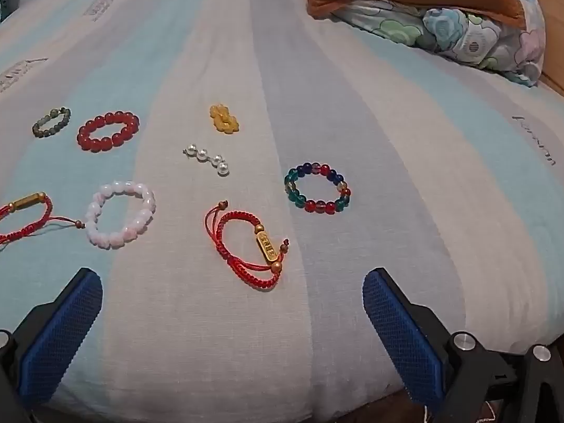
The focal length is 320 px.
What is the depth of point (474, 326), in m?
0.188
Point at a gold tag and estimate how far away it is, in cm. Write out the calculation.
Position in the image: (264, 240)
Opposite edges: (258, 232), (274, 261)
Apparent size = √((274 − 258)² + (261 − 232)²) = 33 px
True size ≈ 2.6 cm
Distance from the camera = focal length × true size ÷ apparent size = 320 × 2.6 ÷ 33 = 25.2 cm
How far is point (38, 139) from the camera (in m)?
0.350
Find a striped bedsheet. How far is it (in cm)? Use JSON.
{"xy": [493, 199], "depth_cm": 29.0}
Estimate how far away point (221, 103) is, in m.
0.415
